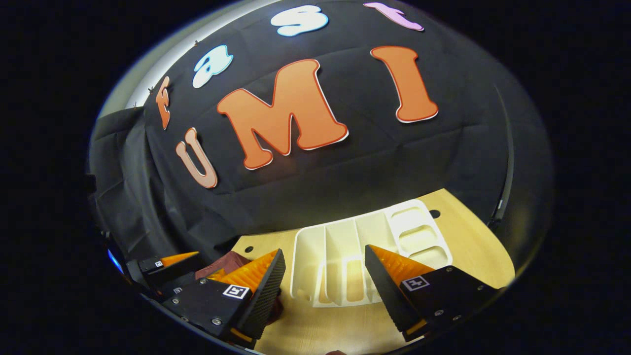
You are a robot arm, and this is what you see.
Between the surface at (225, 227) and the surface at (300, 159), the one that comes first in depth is the surface at (300, 159).
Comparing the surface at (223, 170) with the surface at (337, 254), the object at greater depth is the surface at (223, 170).
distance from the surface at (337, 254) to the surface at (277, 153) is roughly 40.3 centimeters
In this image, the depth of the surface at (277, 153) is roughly 46.6 centimeters.
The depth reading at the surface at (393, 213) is 34.8 centimeters.
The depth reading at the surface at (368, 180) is 51.2 centimeters.
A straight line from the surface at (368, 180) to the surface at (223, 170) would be 53.2 centimeters long.
